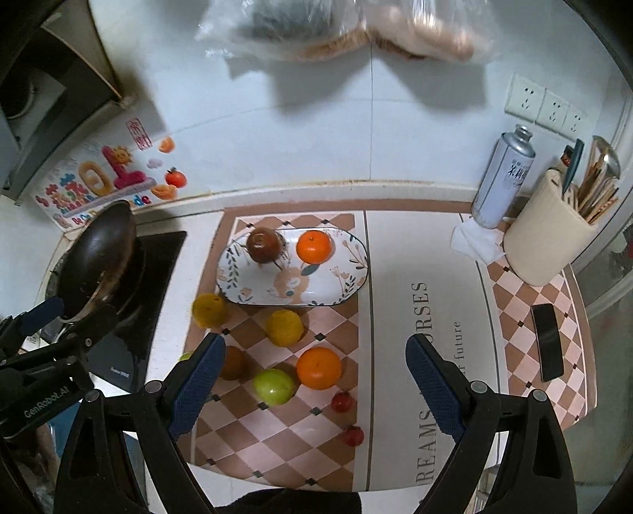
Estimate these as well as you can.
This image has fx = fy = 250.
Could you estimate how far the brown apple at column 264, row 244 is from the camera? 41.5 cm
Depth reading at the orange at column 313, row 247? 40.9 cm
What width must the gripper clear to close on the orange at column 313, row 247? 6.8 cm
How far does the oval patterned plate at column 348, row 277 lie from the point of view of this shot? 41.9 cm
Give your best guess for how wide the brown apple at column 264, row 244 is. 6.9 cm
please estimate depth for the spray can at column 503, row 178 33.8 cm
